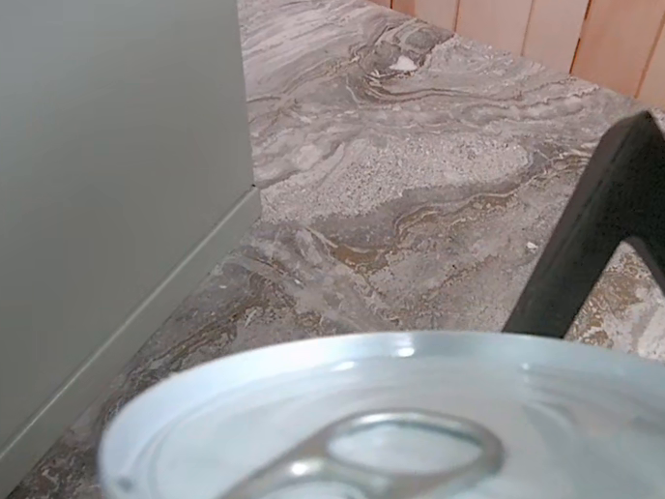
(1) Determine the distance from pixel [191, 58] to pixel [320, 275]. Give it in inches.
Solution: The real-world distance between pixel [191, 58] and pixel [320, 275] is approximately 4.8 in.
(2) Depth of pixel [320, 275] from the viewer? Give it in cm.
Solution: The estimated depth of pixel [320, 275] from the camera is 36.1 cm.
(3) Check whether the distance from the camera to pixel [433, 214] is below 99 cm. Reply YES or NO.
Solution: YES
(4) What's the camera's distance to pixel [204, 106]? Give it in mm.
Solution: From the viewpoint of this photo, pixel [204, 106] is 311 mm away.
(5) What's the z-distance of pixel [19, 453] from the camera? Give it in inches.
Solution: From the lens, pixel [19, 453] is about 11.1 in away.
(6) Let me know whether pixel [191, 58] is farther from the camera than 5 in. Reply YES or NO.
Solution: YES
